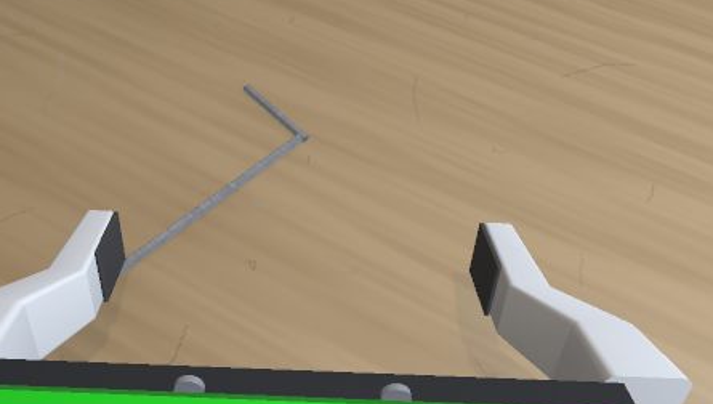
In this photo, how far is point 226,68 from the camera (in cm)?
19.4

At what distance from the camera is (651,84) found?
22.0cm

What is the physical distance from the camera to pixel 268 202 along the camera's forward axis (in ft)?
0.559

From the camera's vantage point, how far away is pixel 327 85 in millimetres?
197

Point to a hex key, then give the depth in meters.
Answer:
(229, 186), 0.168 meters

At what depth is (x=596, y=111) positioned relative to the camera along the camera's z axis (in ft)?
0.685

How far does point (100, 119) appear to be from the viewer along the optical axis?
17.6 centimetres
